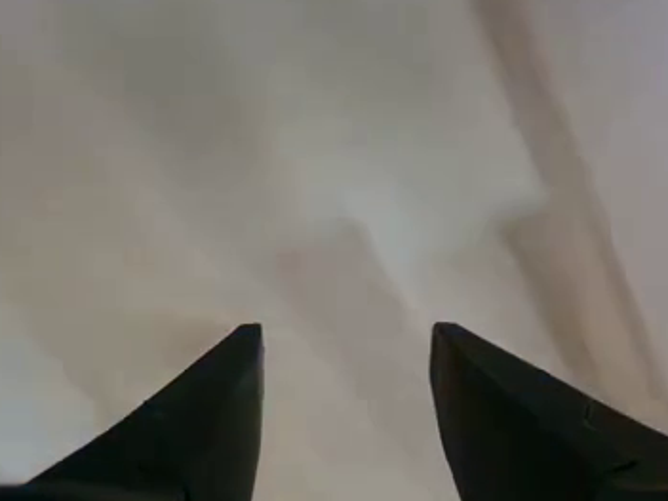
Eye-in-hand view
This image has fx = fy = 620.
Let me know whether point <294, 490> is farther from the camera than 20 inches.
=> no
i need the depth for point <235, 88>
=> Around 5.5 inches.
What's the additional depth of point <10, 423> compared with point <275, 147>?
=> 1.3 inches more distance.
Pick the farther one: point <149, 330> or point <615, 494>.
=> Looks like point <149, 330>.
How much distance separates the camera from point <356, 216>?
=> Depth: 6.2 inches.
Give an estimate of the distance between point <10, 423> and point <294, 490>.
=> Around 3.6 inches.
